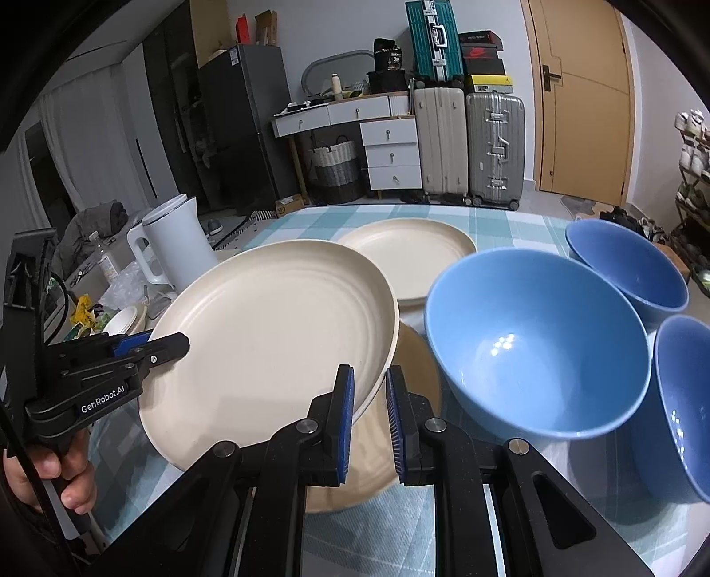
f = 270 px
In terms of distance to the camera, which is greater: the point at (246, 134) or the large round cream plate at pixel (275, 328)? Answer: The point at (246, 134) is the more distant one.
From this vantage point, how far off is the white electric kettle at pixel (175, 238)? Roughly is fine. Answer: 548 mm from the camera.
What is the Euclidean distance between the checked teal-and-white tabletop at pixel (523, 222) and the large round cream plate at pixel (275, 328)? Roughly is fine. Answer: I get 492 mm.
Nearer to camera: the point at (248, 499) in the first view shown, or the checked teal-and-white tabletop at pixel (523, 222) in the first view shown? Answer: The closer one is the point at (248, 499) in the first view shown.
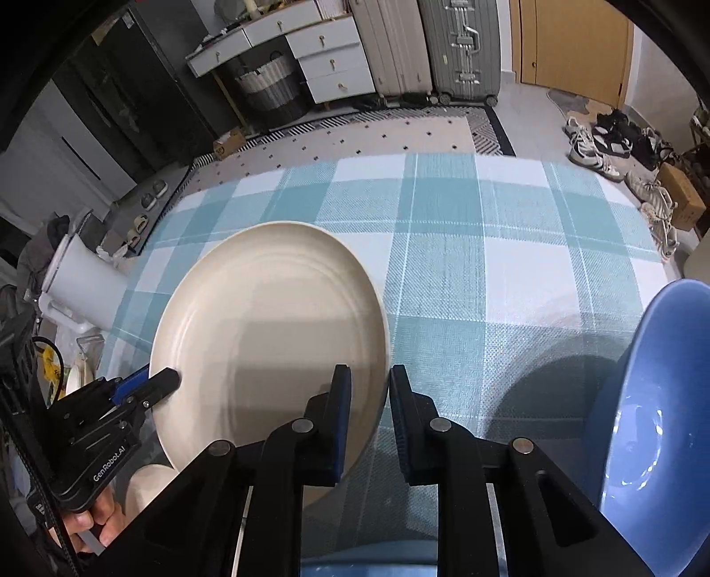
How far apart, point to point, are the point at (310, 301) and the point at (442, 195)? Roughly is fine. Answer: Estimated: 160 mm.
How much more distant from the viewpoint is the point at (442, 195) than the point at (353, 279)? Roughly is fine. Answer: The point at (442, 195) is farther by 52 mm.
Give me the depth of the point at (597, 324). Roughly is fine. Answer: Approximately 158 mm.
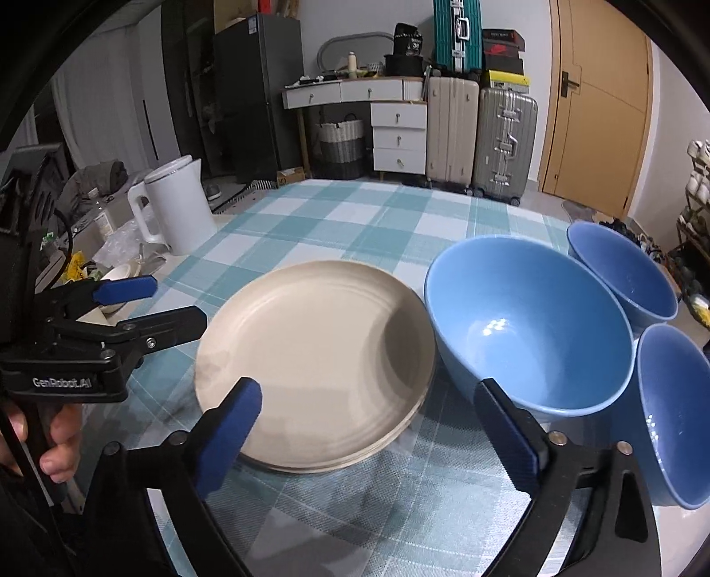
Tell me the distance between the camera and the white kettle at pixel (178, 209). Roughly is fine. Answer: About 534 mm.
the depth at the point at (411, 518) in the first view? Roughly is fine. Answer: About 152 mm.
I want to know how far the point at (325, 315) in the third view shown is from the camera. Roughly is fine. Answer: About 290 mm.
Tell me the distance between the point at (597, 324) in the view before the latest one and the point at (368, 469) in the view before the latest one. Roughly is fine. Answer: Straight line: 211 mm.
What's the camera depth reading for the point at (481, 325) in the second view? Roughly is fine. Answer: Depth: 184 mm.
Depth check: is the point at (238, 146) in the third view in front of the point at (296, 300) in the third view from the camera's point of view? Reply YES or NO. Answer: NO
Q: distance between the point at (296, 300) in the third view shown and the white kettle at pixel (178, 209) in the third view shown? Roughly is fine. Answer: It's about 519 mm.
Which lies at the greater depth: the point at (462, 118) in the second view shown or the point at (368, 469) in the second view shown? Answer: The point at (462, 118) in the second view shown sits farther back.
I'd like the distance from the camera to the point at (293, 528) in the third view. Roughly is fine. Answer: Roughly 153 mm from the viewpoint.
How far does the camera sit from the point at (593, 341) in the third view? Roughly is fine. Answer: Its depth is about 188 mm.
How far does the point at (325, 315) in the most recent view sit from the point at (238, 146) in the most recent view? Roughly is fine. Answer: It's about 2464 mm.
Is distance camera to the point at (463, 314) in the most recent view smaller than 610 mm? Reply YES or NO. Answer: YES
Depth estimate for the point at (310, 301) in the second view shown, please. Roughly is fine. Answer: 202 mm or so.
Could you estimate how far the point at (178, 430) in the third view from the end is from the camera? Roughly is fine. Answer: About 129 mm.
